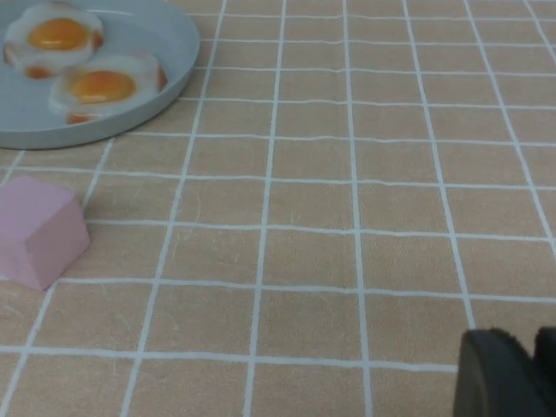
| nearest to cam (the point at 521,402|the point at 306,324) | The point at 521,402 |
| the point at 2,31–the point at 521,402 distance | 486 mm |
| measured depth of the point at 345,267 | 311 mm |
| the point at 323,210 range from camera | 342 mm |
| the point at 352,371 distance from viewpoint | 268 mm |
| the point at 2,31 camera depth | 476 mm |
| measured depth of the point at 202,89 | 429 mm |
